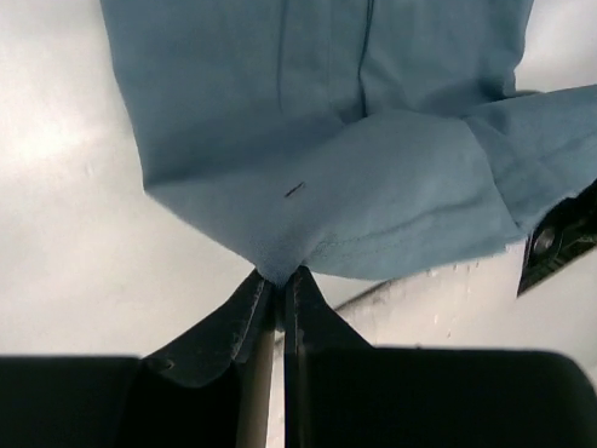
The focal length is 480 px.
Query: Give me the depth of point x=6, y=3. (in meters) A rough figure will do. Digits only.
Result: 0.18
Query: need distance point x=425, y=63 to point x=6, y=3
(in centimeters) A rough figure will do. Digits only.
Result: 22
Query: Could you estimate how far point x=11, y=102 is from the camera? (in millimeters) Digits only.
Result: 194
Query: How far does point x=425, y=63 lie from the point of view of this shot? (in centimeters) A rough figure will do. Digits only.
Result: 28
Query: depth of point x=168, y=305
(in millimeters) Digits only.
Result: 290
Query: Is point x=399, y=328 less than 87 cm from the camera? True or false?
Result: true
